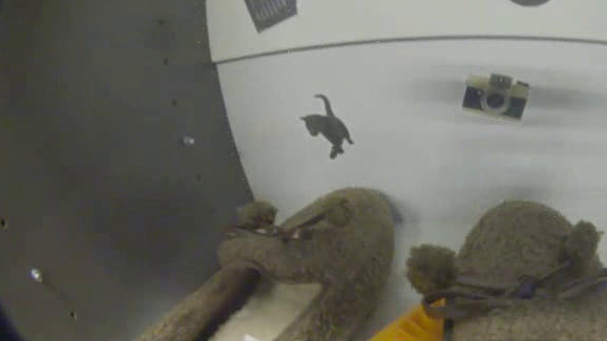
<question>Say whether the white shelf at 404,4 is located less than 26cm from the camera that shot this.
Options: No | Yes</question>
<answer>Yes</answer>
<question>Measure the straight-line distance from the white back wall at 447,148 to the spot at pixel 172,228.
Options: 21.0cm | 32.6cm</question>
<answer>21.0cm</answer>
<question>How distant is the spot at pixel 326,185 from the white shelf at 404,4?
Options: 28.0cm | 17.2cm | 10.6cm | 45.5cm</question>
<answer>17.2cm</answer>
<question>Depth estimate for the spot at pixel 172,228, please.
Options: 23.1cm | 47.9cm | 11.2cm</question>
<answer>23.1cm</answer>
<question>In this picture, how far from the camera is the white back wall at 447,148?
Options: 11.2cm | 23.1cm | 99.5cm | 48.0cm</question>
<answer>23.1cm</answer>
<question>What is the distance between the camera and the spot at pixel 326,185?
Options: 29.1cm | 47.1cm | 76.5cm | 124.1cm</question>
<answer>29.1cm</answer>
